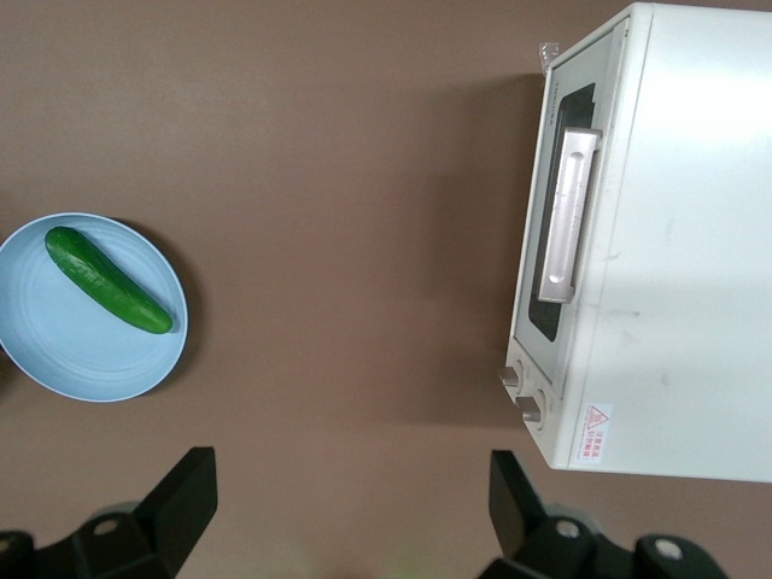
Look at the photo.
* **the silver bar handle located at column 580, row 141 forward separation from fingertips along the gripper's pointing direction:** 20.6 cm.
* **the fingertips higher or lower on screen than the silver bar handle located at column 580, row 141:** Lower.
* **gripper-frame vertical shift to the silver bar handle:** 13.8 cm up.
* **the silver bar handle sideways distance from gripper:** 14.8 cm right.
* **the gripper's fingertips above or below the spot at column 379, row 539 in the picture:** Above.
